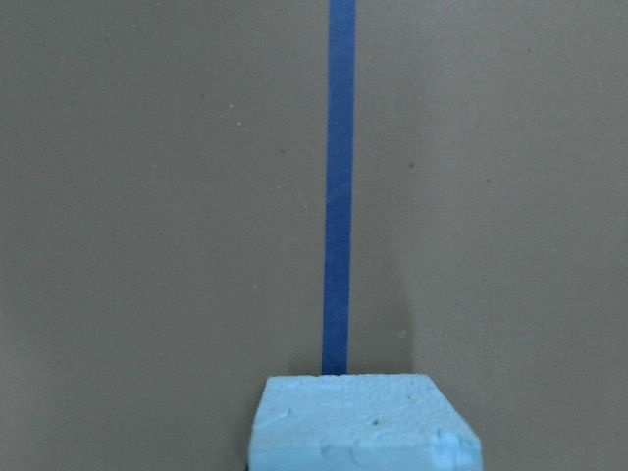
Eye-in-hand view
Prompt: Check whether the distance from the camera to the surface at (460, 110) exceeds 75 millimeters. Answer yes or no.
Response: Yes

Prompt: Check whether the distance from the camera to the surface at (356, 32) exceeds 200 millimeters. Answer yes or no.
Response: No

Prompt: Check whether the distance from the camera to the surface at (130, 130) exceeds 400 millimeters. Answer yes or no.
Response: No

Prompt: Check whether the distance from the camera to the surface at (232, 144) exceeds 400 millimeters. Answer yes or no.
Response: No

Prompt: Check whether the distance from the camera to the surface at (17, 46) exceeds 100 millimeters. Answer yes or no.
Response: Yes

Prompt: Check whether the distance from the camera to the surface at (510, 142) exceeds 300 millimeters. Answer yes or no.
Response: No

